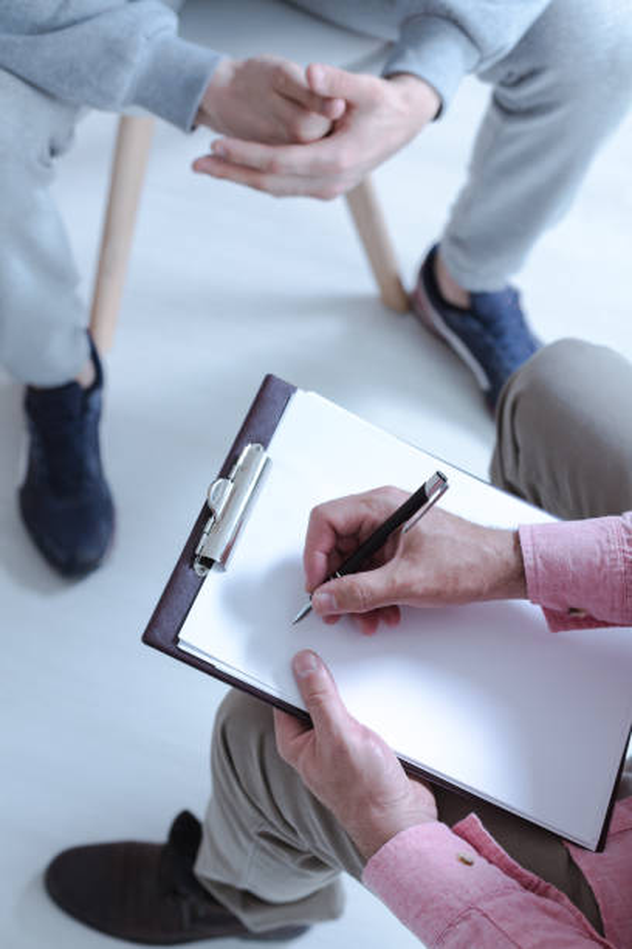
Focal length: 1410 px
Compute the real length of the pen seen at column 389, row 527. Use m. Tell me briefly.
0.15 m or so.

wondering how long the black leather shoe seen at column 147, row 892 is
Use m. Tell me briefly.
close to 0.26 m

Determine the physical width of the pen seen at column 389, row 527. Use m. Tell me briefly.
Maybe 0.01 m.

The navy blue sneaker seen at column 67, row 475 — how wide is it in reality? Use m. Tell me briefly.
That'd be about 0.09 m.

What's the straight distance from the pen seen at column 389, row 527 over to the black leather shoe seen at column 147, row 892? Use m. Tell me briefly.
Around 0.55 m.

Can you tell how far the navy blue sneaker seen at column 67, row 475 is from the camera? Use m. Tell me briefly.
Looks like 1.55 m.

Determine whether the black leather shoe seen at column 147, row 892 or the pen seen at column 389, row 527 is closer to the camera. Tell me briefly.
The pen is closer.

